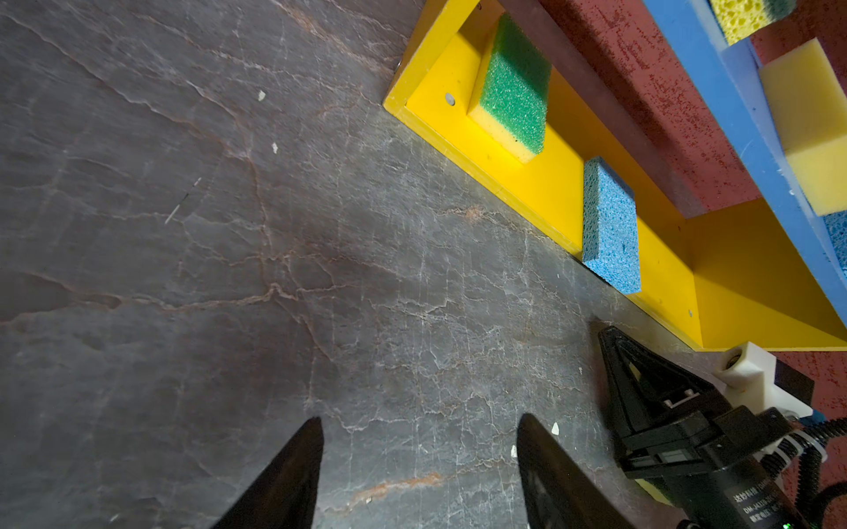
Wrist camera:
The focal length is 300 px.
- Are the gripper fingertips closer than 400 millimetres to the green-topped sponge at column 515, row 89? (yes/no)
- yes
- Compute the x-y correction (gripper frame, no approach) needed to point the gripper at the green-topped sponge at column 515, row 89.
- right by 82 millimetres; up by 96 millimetres
